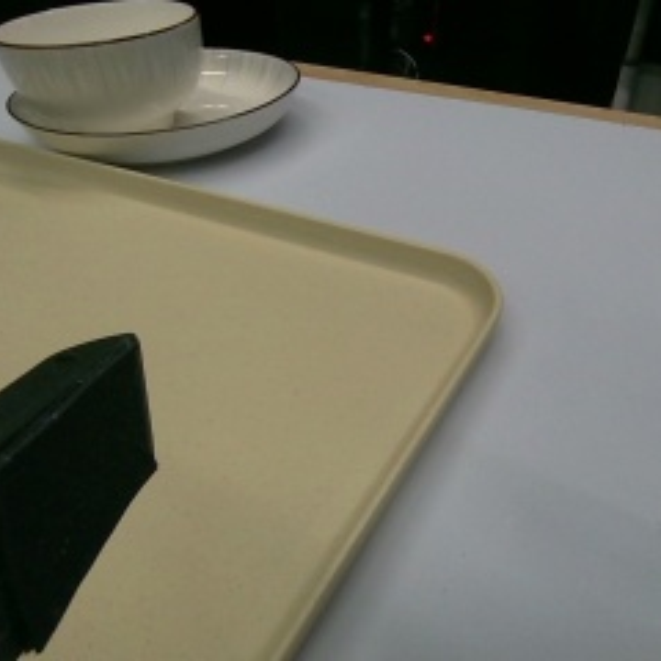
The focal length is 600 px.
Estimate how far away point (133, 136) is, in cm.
31.6
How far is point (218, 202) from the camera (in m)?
0.288
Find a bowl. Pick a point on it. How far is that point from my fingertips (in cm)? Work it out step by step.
Where the fingertips would meet: at (434, 364), depth ≈ 11.2 cm
Bowl: at (97, 59), depth ≈ 30.6 cm
Ahead = object depth − fingertip depth = 30.6 − 11.2 = 19.4 cm
Right of the fingertips ≈ -15.8 cm
Down from the fingertips ≈ -14.6 cm
Distance = √(ahead² + right² + down²) = √(19.4² + (-15.8)² + (-14.6)²) = 29.0 cm
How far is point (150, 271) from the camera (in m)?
0.258
